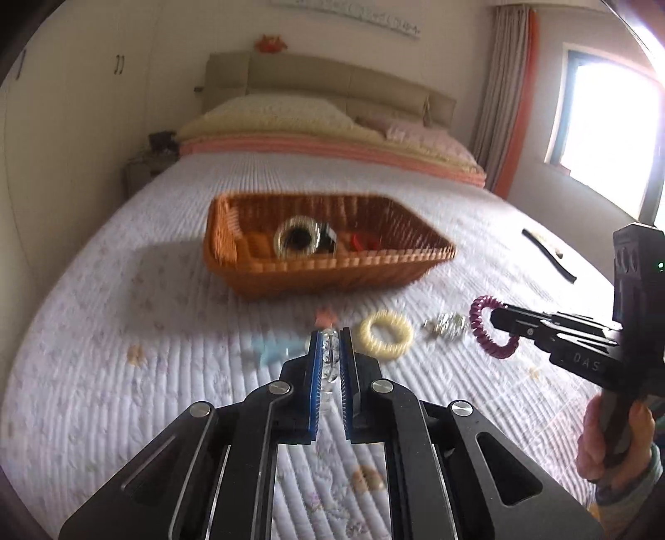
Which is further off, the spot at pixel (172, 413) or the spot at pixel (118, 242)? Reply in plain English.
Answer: Comparing the spot at pixel (172, 413) with the spot at pixel (118, 242), the object at greater depth is the spot at pixel (118, 242).
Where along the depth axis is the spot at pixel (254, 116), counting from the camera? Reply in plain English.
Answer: The distance from the camera to the spot at pixel (254, 116) is 91.8 centimeters.
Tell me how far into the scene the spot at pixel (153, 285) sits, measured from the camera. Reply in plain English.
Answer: The spot at pixel (153, 285) is at a depth of 23.7 centimeters.
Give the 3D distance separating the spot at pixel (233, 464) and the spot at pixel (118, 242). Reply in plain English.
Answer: The distance of the spot at pixel (233, 464) from the spot at pixel (118, 242) is about 40.3 centimeters.
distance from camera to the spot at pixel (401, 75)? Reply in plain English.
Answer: From where the picture was taken, the spot at pixel (401, 75) is about 148.3 centimeters away.
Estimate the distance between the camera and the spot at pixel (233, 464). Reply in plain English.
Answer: The z-distance from the camera to the spot at pixel (233, 464) is 4.6 centimeters.
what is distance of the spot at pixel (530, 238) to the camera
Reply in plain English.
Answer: By my estimate, the spot at pixel (530, 238) is 67.7 centimeters from the camera.
